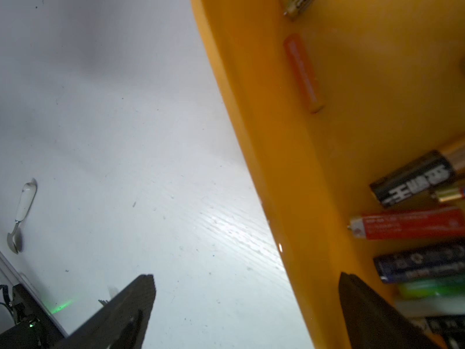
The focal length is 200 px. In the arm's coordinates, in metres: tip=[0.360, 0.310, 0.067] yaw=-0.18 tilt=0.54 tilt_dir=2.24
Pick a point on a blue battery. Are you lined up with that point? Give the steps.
Blue battery: at (463, 255)
Where the gripper would land: (274, 240)
Error right in the picture ≈ 0.098 m
Error up in the picture ≈ 0.014 m (measured in the arm's xy plane; from this camera angle, the point appears below the landing spot)
Picture right, in the arm's axes = (cos(yaw), sin(yaw)) = (cos(-0.18), sin(-0.18)) = (0.984, -0.179)
Picture up, in the arm's axes = (-sin(yaw), cos(yaw)) = (0.179, 0.984)
Move = error right · picture right + error up · picture up = 0.098 · (0.984, -0.179) + 0.014 · (0.179, 0.984) = (0.099, -0.004) m
Goal = tip + move = (0.360, 0.310) + (0.099, -0.004) = (0.459, 0.306) m
Length of the move = √(0.099² + (-0.004)²) = 0.099 m
Lined up (within 0.02 m)? 0.099 ≥ 0.02, so no
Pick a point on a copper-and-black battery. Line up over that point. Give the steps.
Copper-and-black battery: at (434, 169)
Where the gripper would land: (274, 240)
Error right in the picture ≈ 0.083 m
Error up in the picture ≈ 0.054 m
Picture right, in the arm's axes = (cos(yaw), sin(yaw)) = (cos(-0.18), sin(-0.18)) = (0.984, -0.179)
Picture up, in the arm's axes = (-sin(yaw), cos(yaw)) = (0.179, 0.984)
Move = error right · picture right + error up · picture up = 0.083 · (0.984, -0.179) + 0.054 · (0.179, 0.984) = (0.091, 0.038) m
Goal = tip + move = (0.360, 0.310) + (0.091, 0.038) = (0.451, 0.348) m
Length of the move = √(0.091² + 0.038²) = 0.099 m
Lined up before moving (within 0.02 m)? 0.099 ≥ 0.02, so no
